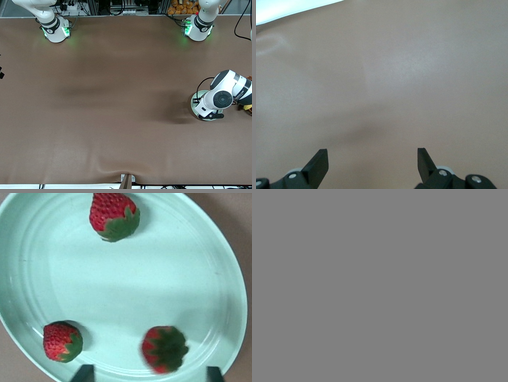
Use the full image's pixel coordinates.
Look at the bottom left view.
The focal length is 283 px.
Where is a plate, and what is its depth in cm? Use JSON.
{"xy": [114, 287], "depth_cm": 22.4}
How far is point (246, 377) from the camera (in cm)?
23.7
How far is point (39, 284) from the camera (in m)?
0.235
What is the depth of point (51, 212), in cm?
20.4
